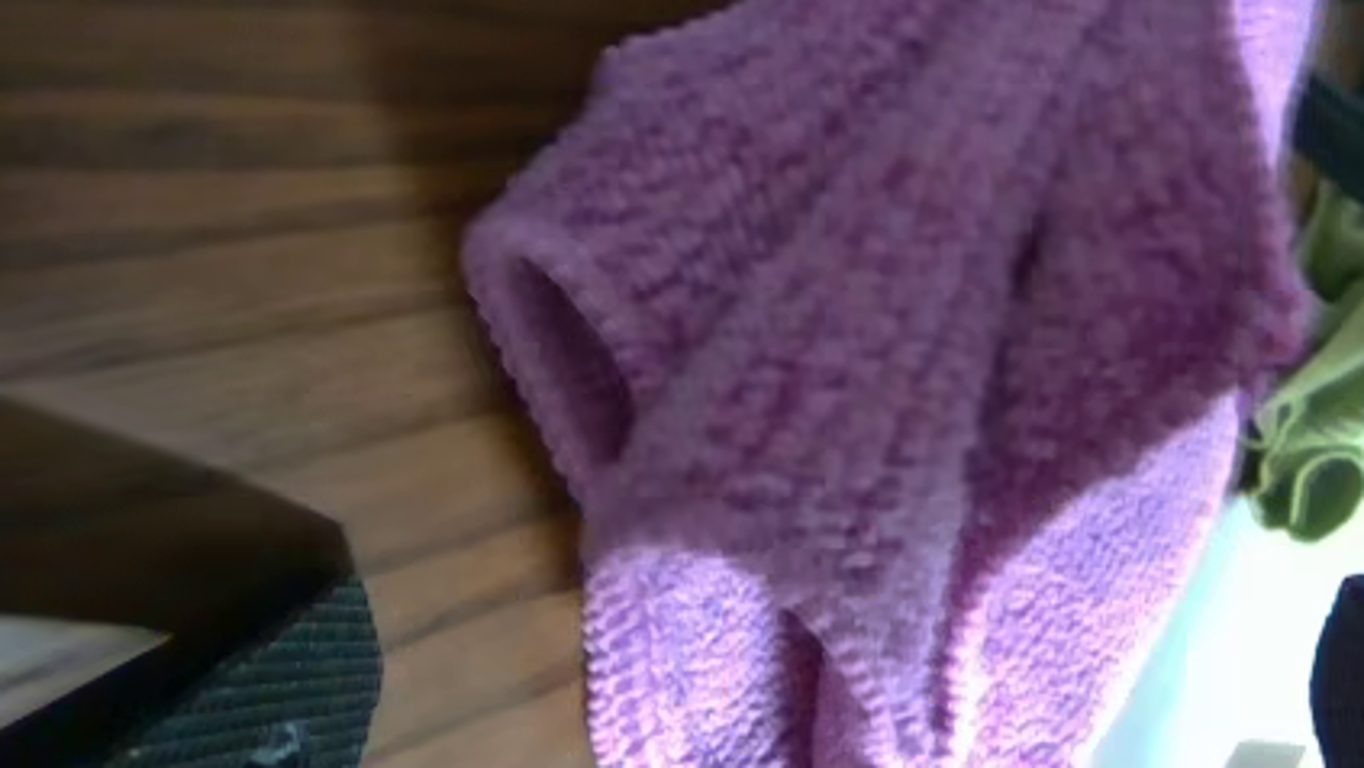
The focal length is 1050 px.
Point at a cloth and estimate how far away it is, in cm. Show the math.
Pixel: (885, 282)
Opposite edges: (478, 301), (1307, 301)
Apparent span = 1307 − 478 = 829 px
True span ≈ 6.7 cm
Distance = focal length × true span ÷ apparent span = 1050 × 6.7 ÷ 829 = 8.5 cm
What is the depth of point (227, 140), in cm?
7.6
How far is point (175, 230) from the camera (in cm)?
7.5
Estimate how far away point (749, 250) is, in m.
0.085
